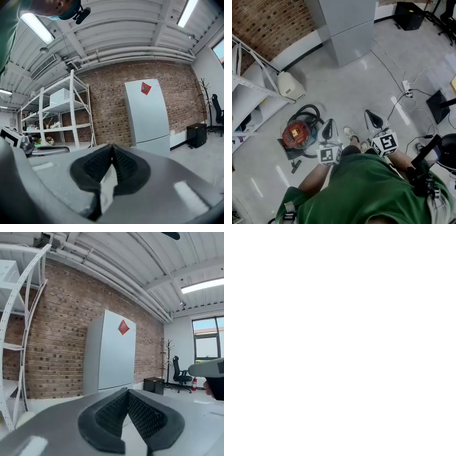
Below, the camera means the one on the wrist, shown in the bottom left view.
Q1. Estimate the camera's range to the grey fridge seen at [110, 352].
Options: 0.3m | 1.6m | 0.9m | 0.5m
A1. 0.9m

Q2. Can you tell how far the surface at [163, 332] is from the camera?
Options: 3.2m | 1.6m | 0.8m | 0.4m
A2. 3.2m

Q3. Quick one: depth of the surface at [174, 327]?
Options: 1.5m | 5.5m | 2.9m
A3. 2.9m

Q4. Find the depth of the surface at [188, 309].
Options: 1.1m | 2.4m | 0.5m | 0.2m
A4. 2.4m

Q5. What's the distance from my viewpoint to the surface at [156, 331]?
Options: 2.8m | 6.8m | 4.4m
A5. 2.8m

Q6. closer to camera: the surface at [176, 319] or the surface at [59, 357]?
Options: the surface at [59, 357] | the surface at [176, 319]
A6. the surface at [59, 357]

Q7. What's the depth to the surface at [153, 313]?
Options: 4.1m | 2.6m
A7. 2.6m

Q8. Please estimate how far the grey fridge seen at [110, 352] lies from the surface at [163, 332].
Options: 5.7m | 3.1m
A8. 3.1m

